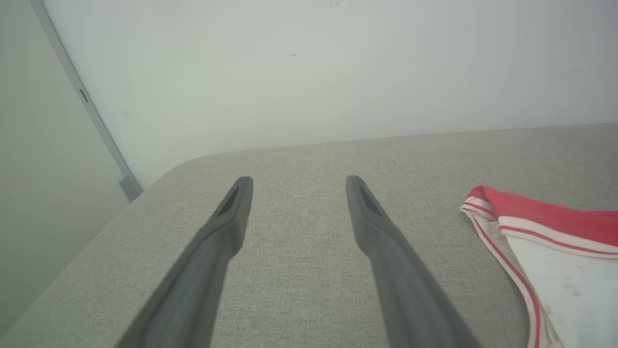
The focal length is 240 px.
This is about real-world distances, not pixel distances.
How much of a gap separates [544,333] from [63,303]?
0.45m

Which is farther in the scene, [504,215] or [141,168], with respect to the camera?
[141,168]

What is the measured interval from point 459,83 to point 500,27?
0.448ft

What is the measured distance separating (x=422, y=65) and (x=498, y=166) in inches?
13.00

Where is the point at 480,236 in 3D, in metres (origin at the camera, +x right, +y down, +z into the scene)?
(0.171, 0.069, 0.228)

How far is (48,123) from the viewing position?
0.57 meters

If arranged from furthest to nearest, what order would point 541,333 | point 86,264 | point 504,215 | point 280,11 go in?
point 280,11 → point 86,264 → point 504,215 → point 541,333

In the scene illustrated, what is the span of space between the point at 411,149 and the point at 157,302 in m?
0.42

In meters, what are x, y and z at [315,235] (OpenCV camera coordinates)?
(0.007, 0.077, 0.261)

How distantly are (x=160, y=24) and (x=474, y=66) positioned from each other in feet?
2.50

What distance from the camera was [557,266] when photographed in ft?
0.59

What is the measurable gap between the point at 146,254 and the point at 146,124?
57.1 cm

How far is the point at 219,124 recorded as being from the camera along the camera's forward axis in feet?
2.22

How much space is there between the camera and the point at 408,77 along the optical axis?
22.25 inches

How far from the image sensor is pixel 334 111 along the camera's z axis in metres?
0.62

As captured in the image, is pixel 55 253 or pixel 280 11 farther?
pixel 55 253

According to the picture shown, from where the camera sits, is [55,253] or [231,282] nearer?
[231,282]

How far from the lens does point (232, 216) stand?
0.268 feet

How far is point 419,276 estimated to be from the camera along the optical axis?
0.06 metres

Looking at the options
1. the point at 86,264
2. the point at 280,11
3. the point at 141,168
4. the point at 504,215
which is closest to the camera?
the point at 504,215

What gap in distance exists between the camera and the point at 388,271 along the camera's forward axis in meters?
0.07

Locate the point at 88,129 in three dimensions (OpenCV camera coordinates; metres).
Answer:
(-0.660, -0.111, 0.673)

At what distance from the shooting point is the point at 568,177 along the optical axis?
0.28 meters
